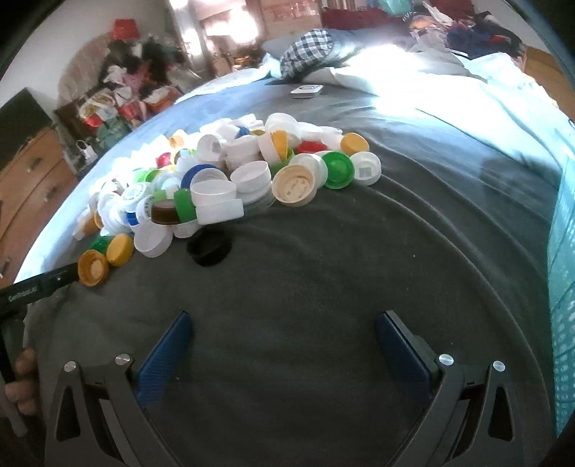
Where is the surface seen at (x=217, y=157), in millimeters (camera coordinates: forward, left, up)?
(185, 59, 83)

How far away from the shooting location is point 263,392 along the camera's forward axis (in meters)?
0.085

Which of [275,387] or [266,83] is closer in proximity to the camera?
[275,387]

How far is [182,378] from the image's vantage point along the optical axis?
0.091 meters

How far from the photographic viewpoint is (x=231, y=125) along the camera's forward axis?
0.662ft

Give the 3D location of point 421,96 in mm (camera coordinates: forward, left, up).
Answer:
(302, -282, 308)

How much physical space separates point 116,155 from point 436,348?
664 mm

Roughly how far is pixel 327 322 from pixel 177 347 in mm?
75

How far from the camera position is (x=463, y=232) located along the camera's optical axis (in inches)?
4.89

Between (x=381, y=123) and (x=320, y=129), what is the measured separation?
0.407 ft

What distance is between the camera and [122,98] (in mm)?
941

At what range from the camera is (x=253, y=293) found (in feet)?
0.391

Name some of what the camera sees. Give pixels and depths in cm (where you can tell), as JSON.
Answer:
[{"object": "small white box", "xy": [307, 91], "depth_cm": 39.8}, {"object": "black cap", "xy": [209, 246], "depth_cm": 13.6}, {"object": "turquoise perforated basket", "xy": [562, 287]}]

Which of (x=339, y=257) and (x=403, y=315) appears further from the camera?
(x=339, y=257)

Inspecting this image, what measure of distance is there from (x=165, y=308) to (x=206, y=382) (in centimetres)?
5.3

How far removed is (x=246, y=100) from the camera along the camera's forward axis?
18.15 inches

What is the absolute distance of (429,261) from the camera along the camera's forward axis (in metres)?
0.114

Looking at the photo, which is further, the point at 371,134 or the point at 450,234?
the point at 371,134
